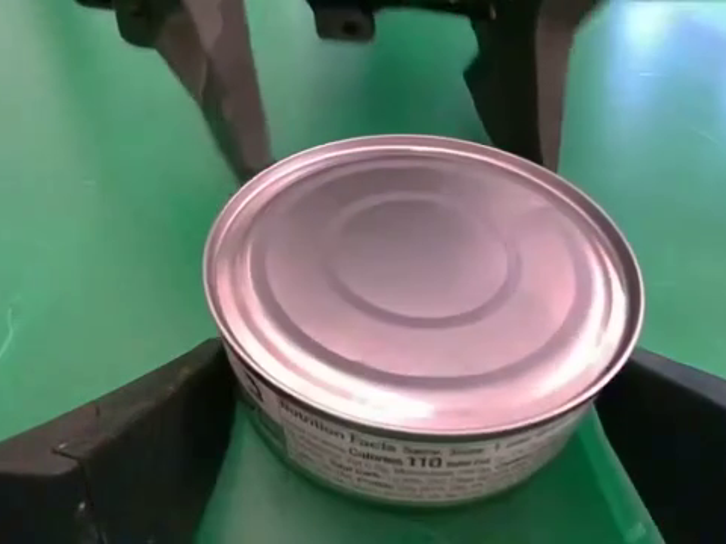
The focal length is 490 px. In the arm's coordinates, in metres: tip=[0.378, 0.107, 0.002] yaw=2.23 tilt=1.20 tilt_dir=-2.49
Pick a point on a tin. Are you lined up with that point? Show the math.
Tin: pixel (422, 287)
Going straight down, the gripper lands at: (413, 356)
Gap right in the image ≈ 0.000 m
Gap up in the image ≈ 0.002 m
Image right, in the arm's axes = (cos(yaw), sin(yaw)) = (cos(2.23), sin(2.23)) = (-0.612, 0.790)
Image up, in the arm's axes = (-sin(yaw), cos(yaw)) = (-0.790, -0.612)
Move = gap right * image right + gap up * image up = 0.000 * (-0.612, 0.790) + 0.002 * (-0.790, -0.612) = (-0.002, -0.001) m
Goal = tip + move = (0.378, 0.107) + (-0.002, -0.001) = (0.376, 0.106) m
Distance to move = sqrt((-0.002)^2 + (-0.001)^2) = 0.002 m
Lined up (within 0.02 m)? 0.002 < 0.02, so yes
